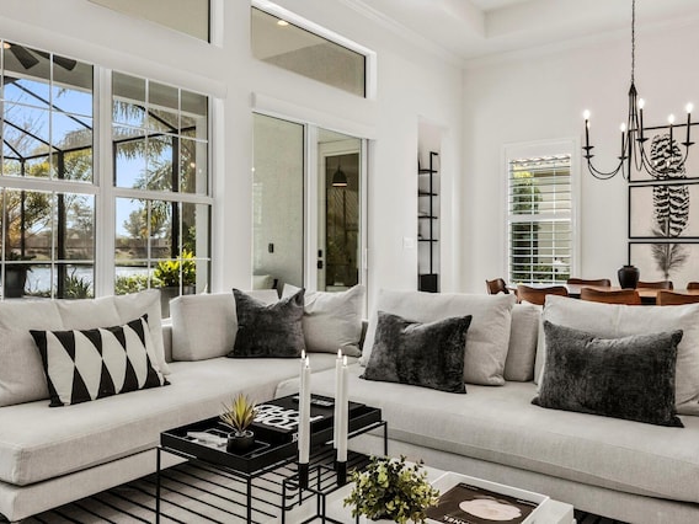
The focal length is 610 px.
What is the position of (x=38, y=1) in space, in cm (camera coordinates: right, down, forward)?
(-172, -144, 342)

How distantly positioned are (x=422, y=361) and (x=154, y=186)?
226 cm

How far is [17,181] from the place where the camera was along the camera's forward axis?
346 cm

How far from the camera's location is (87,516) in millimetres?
2549

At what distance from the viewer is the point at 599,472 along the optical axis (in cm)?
221

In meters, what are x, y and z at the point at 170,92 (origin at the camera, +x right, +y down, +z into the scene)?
(-1.23, -1.16, 4.22)

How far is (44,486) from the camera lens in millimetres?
2273

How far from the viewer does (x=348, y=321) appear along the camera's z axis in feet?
13.2

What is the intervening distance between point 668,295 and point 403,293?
1.84 meters

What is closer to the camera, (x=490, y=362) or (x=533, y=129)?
(x=490, y=362)

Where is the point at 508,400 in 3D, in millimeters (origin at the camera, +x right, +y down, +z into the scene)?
(725, 629, 2753)

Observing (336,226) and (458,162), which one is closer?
(336,226)

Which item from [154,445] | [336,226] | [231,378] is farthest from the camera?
[336,226]

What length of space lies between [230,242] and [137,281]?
2.49 feet

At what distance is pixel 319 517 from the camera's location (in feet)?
6.02

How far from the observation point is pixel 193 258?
439 centimetres

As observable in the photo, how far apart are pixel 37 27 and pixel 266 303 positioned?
204cm

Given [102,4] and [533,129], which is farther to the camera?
[533,129]

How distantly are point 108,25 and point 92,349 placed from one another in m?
2.07

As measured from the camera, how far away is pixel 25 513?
2.21m

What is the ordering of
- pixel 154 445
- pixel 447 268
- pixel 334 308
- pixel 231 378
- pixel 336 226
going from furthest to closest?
pixel 447 268 → pixel 336 226 → pixel 334 308 → pixel 231 378 → pixel 154 445

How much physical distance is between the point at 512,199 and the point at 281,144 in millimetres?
3019

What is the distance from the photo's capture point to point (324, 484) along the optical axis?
273 cm
